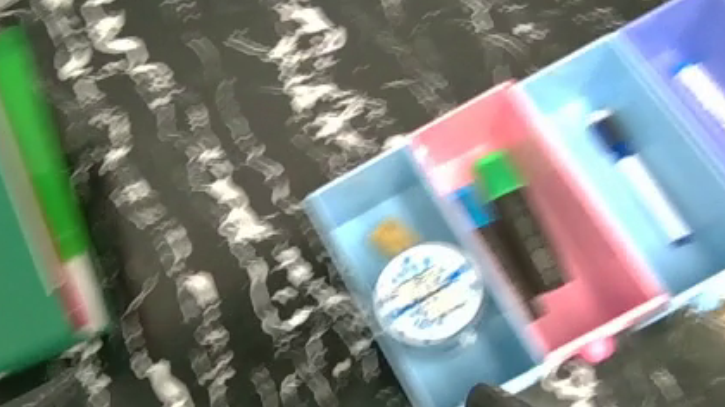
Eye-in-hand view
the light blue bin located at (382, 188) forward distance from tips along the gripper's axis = 0.287 m
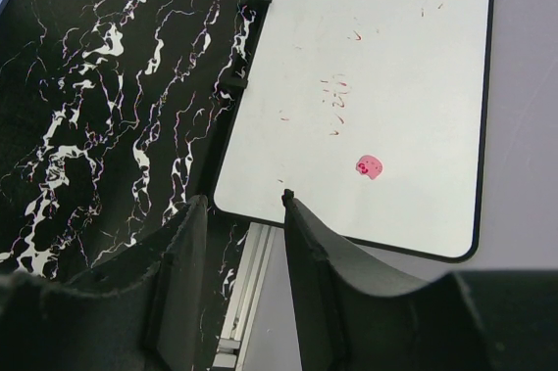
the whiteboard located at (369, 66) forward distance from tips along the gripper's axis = 0.320 m
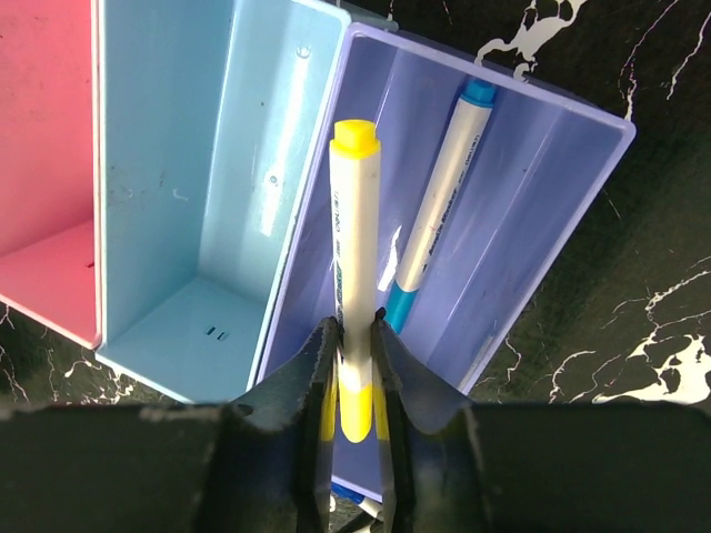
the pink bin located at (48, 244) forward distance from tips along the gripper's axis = 0.075 m
